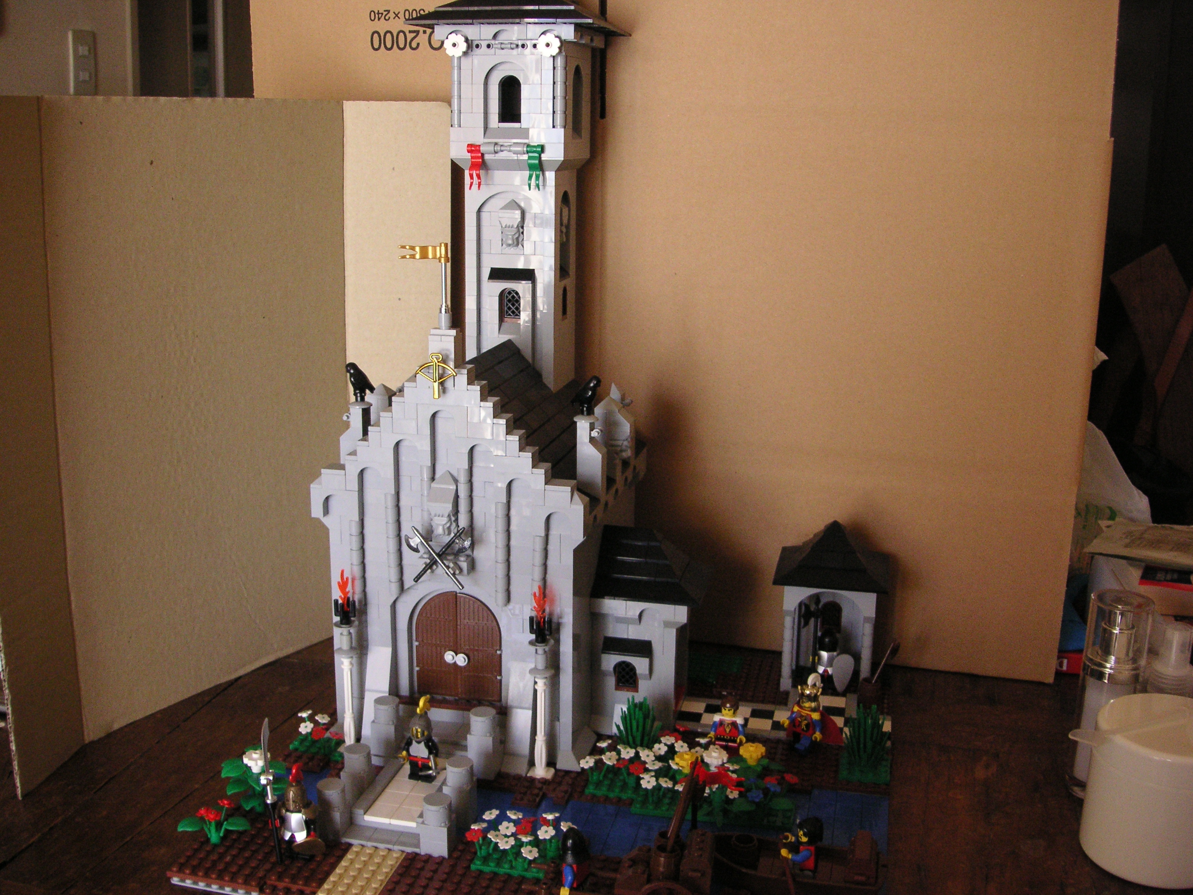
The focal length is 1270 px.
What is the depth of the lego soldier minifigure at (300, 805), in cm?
71.9
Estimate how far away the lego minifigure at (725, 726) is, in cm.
81.8
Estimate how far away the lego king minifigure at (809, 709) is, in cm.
82.7
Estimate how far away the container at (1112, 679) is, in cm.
82.0
